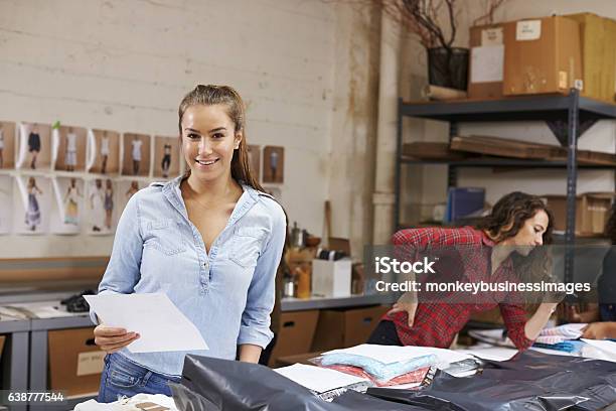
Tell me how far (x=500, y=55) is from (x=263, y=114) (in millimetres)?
1422

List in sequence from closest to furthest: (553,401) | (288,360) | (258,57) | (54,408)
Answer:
(553,401) → (288,360) → (54,408) → (258,57)

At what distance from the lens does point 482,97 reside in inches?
196

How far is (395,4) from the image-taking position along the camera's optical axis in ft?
17.9

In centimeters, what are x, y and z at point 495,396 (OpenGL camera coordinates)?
(43, -44, -206)

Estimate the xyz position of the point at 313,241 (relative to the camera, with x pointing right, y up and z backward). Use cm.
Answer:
(3, -20, -507)

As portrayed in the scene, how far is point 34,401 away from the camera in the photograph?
3807 mm

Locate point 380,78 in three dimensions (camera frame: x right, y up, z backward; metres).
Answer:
(0.46, 0.80, -5.59)

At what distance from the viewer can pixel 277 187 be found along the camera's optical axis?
17.8 ft

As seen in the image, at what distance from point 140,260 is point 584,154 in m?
3.07

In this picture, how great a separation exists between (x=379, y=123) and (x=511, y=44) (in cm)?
114

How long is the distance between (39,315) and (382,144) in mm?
2509

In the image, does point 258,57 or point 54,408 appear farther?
point 258,57

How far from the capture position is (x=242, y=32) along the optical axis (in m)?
5.22

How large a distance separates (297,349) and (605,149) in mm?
2079

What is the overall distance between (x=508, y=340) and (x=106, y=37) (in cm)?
255

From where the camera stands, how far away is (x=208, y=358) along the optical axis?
5.94 ft

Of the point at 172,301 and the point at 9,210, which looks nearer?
the point at 172,301

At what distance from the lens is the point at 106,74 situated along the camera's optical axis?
181 inches

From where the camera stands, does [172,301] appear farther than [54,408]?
No

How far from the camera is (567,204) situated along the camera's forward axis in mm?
4773

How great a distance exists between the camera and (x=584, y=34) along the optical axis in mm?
4703

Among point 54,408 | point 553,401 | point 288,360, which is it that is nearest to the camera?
point 553,401
